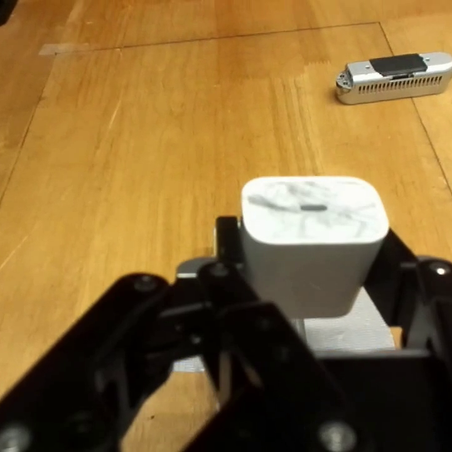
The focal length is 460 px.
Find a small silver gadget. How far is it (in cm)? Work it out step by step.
Position in the image: (404, 76)
Edges: (393, 56), (398, 98)
Size in the image = sqrt((398 - 393)^2 + (98 - 56)^2) = 42 px
Actual size: about 3.1 cm
Distance from the camera = focal length * actual size / size in the image = 460 * 3.1 / 42 = 34.0 cm
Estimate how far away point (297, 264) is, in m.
0.145
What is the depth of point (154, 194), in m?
0.320
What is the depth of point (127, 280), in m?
0.116
